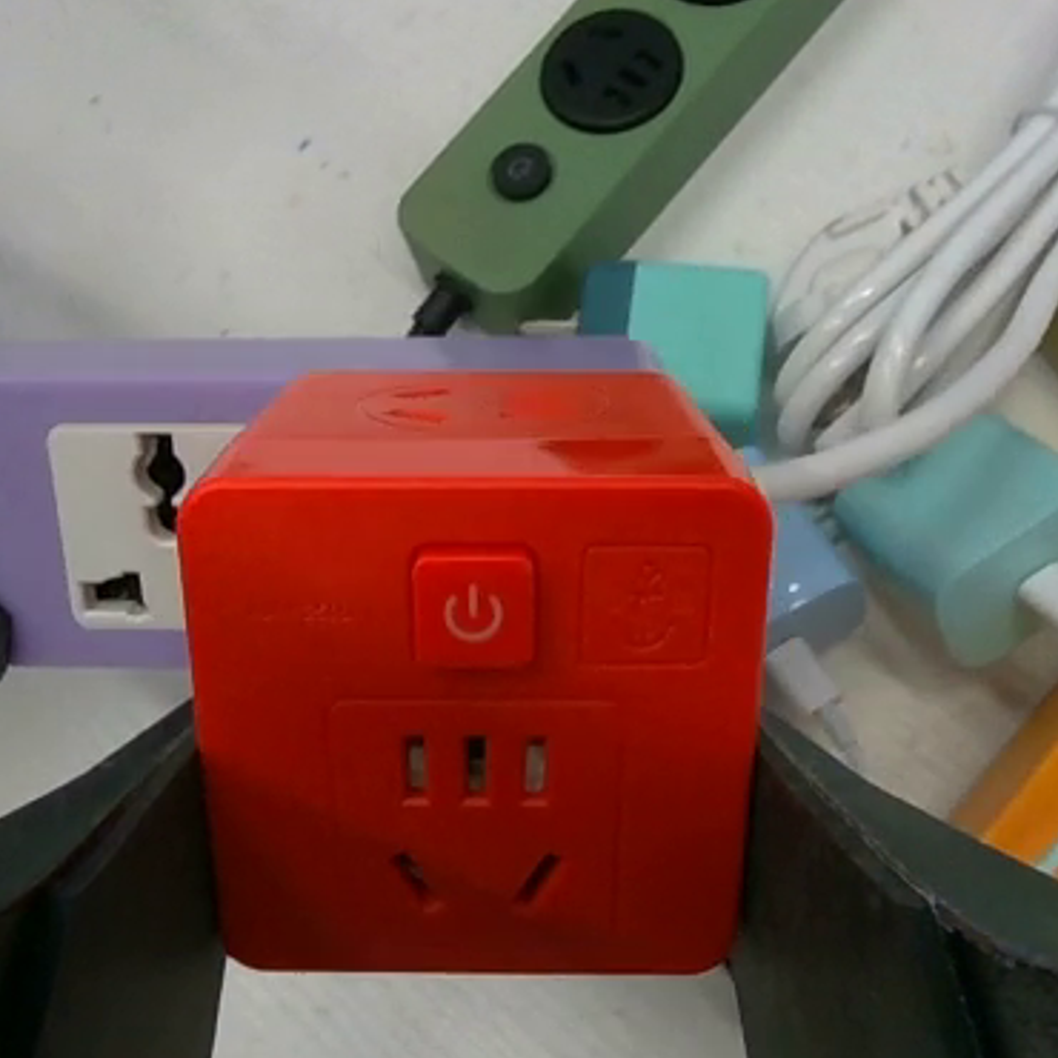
[request] Quick check: the red cube plug at [478, 590] wider than 5 inches?
[reply] no
[request] Between the red cube plug at [478, 590] and the teal plug at [987, 510], what's closest to the camera?
[reply] the red cube plug
[request] i need the depth for the dark-green power strip at [707, 4]
[reply] 11.1 inches
